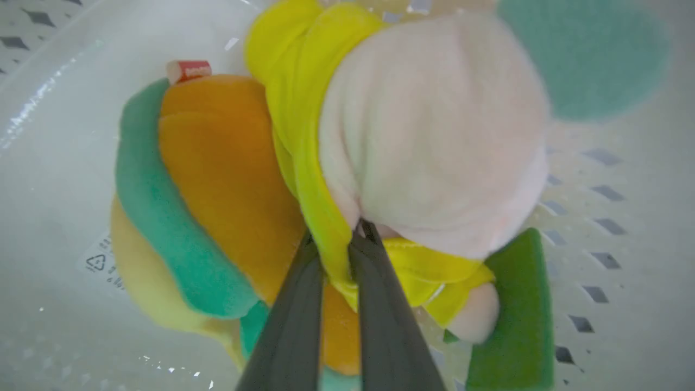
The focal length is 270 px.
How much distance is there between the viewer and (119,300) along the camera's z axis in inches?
6.54

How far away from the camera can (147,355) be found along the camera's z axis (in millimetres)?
174

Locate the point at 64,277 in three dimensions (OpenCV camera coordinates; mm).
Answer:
(-165, 43, 147)

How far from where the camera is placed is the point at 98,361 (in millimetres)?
165

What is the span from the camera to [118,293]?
0.16 metres

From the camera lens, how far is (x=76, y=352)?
16.1 cm

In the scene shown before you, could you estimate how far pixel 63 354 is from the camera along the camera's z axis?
15.7cm

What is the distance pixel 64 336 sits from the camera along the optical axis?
157 millimetres

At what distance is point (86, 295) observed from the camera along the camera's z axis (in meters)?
0.16

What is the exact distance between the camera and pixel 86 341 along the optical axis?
0.16 meters
